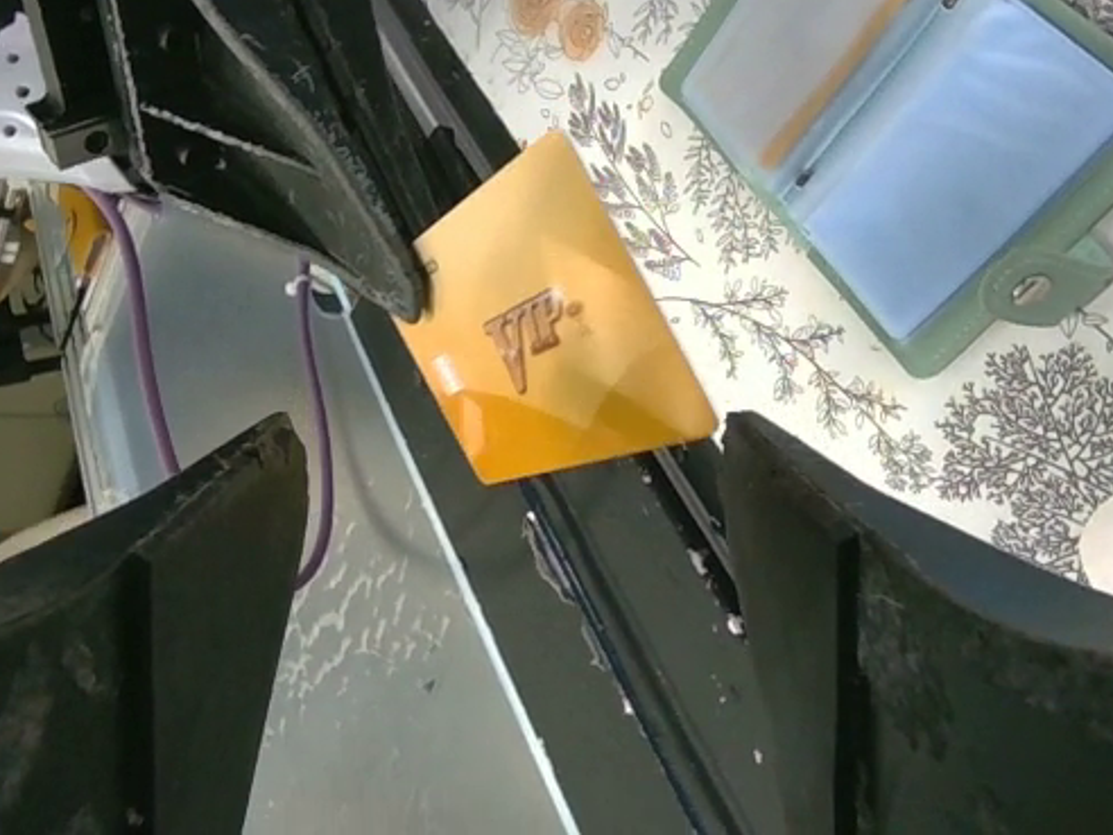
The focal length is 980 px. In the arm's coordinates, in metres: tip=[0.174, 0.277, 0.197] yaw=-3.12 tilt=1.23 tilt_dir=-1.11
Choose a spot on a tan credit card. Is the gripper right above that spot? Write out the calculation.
Tan credit card: at (546, 349)
Spot straight below the gripper: (637, 425)
Gap right in the image ≈ -0.016 m
Gap up in the image ≈ 0.014 m
Image right, in the arm's axes = (cos(yaw), sin(yaw)) = (cos(-3.12), sin(-3.12)) = (-1.000, -0.022)
Image up, in the arm's axes = (-sin(yaw), cos(yaw)) = (0.022, -1.000)
Move = gap right × image right + gap up × image up = -0.016 × (-1.000, -0.022) + 0.014 × (0.022, -1.000) = (0.016, -0.014) m
New position = tip + move = (0.174, 0.277) + (0.016, -0.014) = (0.190, 0.263) m
Length of the move = √(0.016² + (-0.014)²) = 0.021 m
Lined up (within 0.02 m)? 0.021 ≥ 0.02, so no
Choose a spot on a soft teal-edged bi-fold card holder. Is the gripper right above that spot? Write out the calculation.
Soft teal-edged bi-fold card holder: at (926, 109)
Spot straight below the gripper: (637, 425)
Gap right in the image ≈ -0.023 m, ignoring height (the point only appears right of the landing spot because of the viewpoint)
Gap up in the image ≈ 0.096 m
Image right, in the arm's axes = (cos(yaw), sin(yaw)) = (cos(-3.12), sin(-3.12)) = (-1.000, -0.022)
Image up, in the arm's axes = (-sin(yaw), cos(yaw)) = (0.022, -1.000)
Move = gap right × image right + gap up × image up = -0.023 × (-1.000, -0.022) + 0.096 × (0.022, -1.000) = (0.025, -0.095) m
New position = tip + move = (0.174, 0.277) + (0.025, -0.095) = (0.199, 0.182) m
Length of the move = √(0.025² + (-0.095)²) = 0.098 m
Lined up (within 0.02 m)? 0.098 ≥ 0.02, so no
